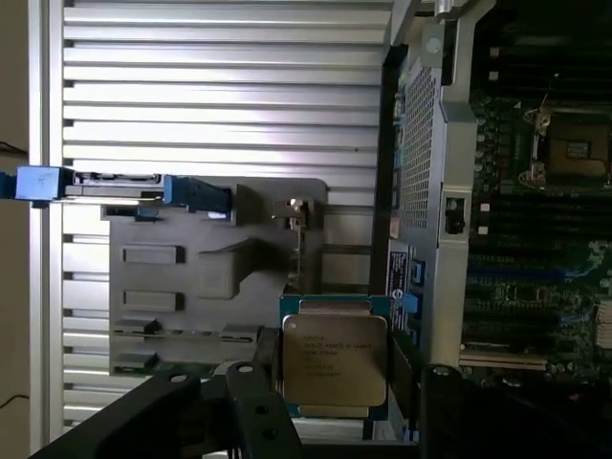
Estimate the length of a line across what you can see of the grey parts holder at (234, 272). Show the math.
Real size ≈ 21.2 cm
Opposite edges: (110, 275), (320, 278)
Size in the image = √((320 - 110)² + (278 - 275)²) = 210 px
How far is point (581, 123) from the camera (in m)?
0.34
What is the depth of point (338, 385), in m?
0.14
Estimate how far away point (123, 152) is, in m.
0.38
